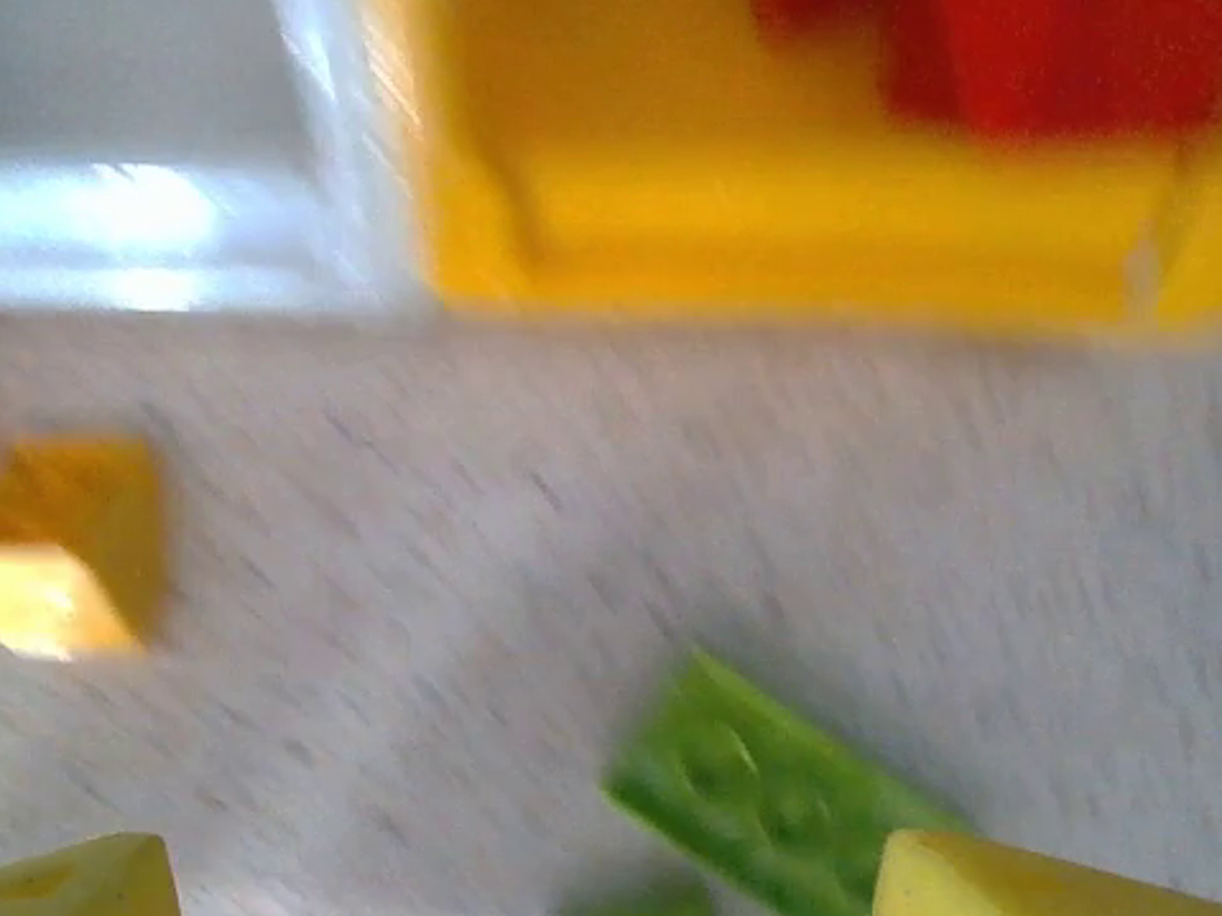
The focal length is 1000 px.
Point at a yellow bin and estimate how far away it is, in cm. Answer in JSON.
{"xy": [621, 154], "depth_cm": 14.1}
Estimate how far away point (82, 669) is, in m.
0.21
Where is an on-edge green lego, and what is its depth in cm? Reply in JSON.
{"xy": [764, 797], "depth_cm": 17.6}
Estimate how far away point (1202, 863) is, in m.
0.17
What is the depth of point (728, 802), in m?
0.18
